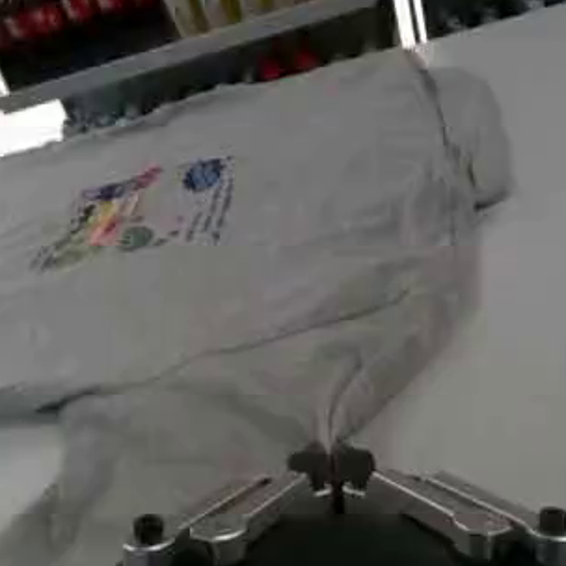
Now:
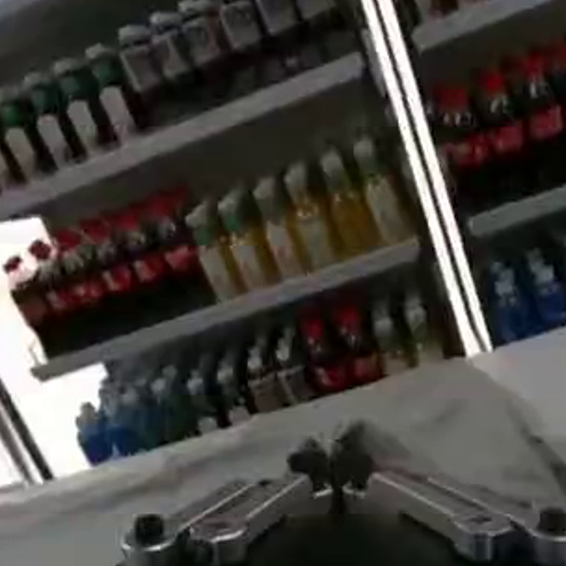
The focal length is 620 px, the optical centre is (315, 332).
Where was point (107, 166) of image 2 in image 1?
out of view
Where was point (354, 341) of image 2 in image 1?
hidden
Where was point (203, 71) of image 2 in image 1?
out of view
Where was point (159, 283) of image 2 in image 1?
[119, 14]
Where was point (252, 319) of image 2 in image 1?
[212, 58]
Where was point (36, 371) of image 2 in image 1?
out of view
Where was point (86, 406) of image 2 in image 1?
[49, 142]
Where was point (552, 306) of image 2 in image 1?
hidden
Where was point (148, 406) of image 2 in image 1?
hidden
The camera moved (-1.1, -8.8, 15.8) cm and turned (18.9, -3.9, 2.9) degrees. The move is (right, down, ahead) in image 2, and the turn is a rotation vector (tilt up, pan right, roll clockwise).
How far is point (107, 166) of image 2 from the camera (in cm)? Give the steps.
In image 1: out of view, so can't triangulate
Estimated depth ≈ 123.3 cm
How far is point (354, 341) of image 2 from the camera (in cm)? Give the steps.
In image 1: hidden, so can't triangulate
Estimated depth ≈ 126.4 cm
